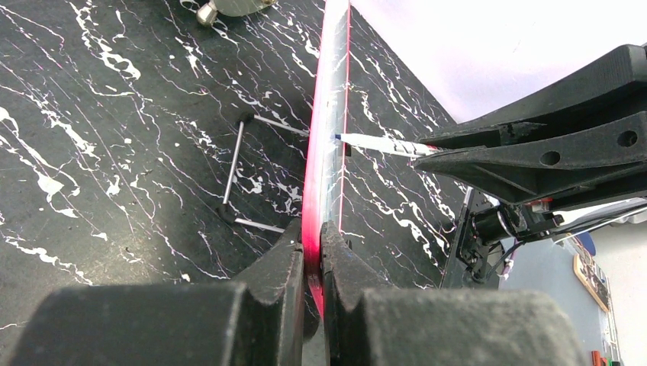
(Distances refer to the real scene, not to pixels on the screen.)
The distance from the point at (59, 269) to the point at (303, 171) is 11 in.
The distance from the point at (426, 287) to the point at (117, 243) is 16 in.
The distance from the point at (582, 86) to the point at (219, 27) is 18 in.
The estimated depth of the point at (117, 243) from the camera is 12 in.
For the point at (582, 86) versus the point at (219, 27), the deeper object is the point at (219, 27).
From the camera, the point at (426, 287) is more distant than the point at (254, 200) by 4 in.
The range from the camera to the point at (303, 171) is 18 in.
